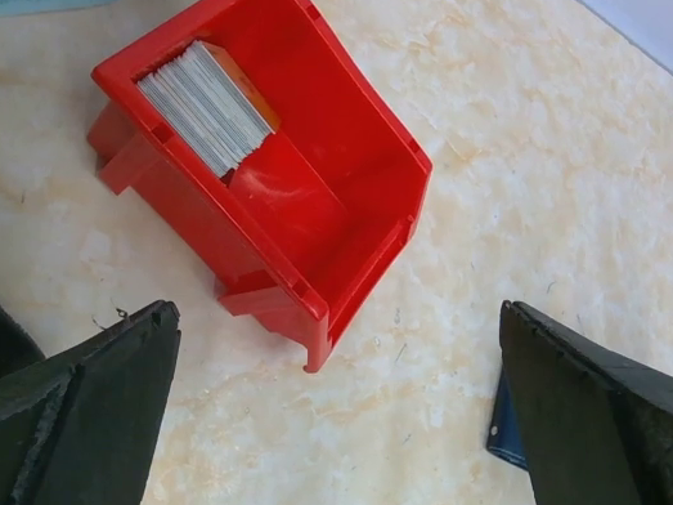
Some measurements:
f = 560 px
(1) So how much further back is the point at (424,487) than the point at (115,360), then?
Options: 15.0 cm | 26.8 cm
Solution: 26.8 cm
(2) From where this photo was taken, how far away is the point at (234,280)?
Options: 29.9 cm | 57.9 cm
Solution: 29.9 cm
(3) Of the two, the point at (66,74) and the point at (319,416), which is closest to the camera?
Options: the point at (66,74) | the point at (319,416)
Solution: the point at (66,74)
(4) Compute the depth of the point at (404,219) in camera coordinates.
Options: 33.9 cm | 64.5 cm | 17.8 cm
Solution: 33.9 cm
(5) How far does the camera sit from the point at (411,213)?
Options: 33.5 cm | 17.5 cm | 9.1 cm
Solution: 33.5 cm
(6) Using depth, how far is the point at (66,74) from the point at (319,416)?
Options: 49.5 cm | 34.2 cm | 23.7 cm | 16.4 cm
Solution: 23.7 cm
